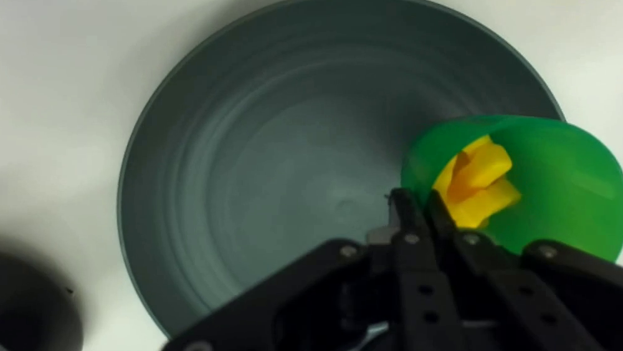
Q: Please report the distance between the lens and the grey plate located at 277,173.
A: About 27.5 centimetres.
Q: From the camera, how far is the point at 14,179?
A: About 27.8 centimetres.
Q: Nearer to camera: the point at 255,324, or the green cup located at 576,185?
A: The point at 255,324.
